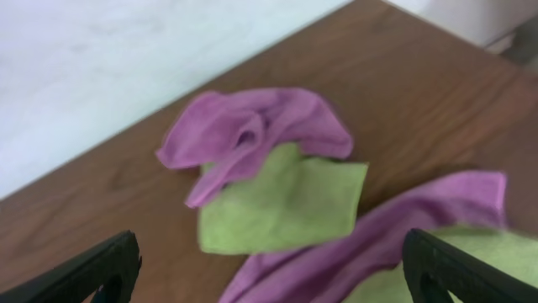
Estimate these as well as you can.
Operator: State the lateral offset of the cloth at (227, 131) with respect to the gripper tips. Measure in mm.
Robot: 49 millimeters left
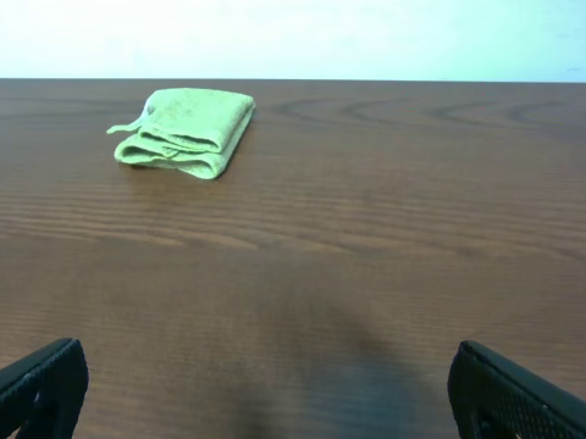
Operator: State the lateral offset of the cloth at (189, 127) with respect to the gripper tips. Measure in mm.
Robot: 76 millimeters left
